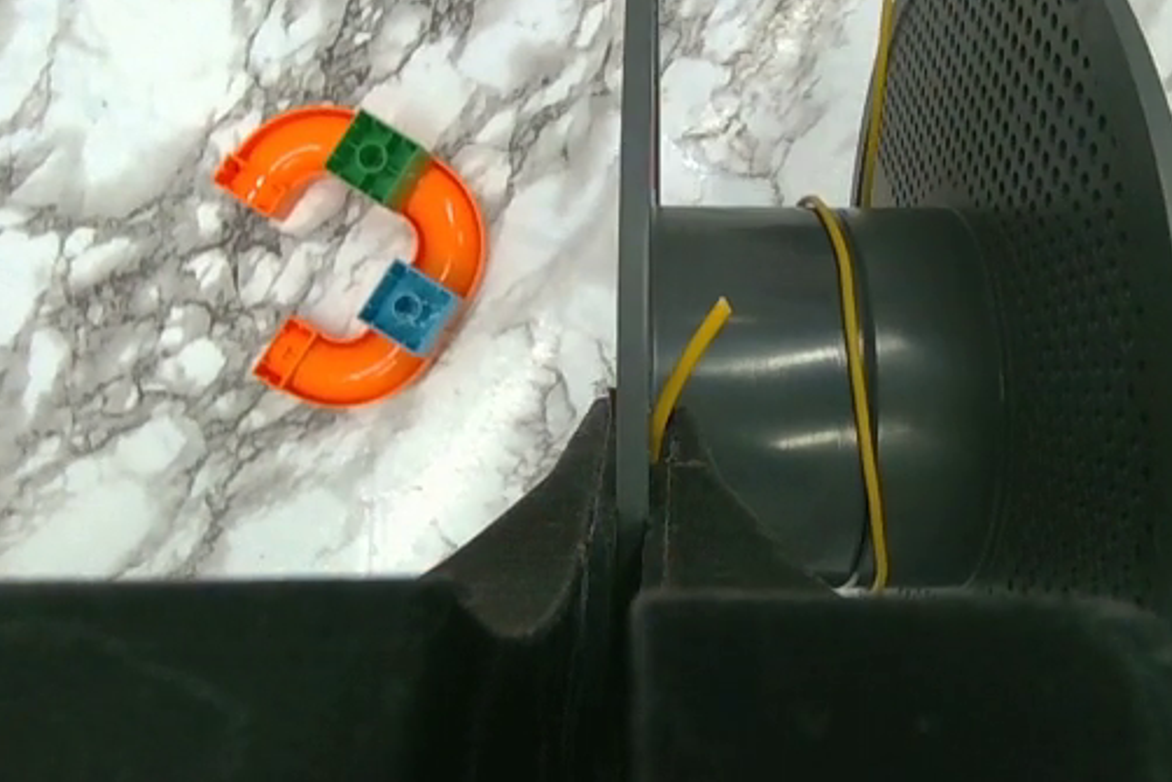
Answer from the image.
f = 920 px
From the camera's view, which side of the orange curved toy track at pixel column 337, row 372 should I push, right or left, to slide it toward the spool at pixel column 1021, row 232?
left
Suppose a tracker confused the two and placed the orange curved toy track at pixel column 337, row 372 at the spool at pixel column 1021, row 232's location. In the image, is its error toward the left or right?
right
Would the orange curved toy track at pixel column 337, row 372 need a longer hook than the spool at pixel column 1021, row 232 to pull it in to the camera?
yes
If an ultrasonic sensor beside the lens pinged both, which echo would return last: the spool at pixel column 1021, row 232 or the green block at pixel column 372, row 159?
the green block
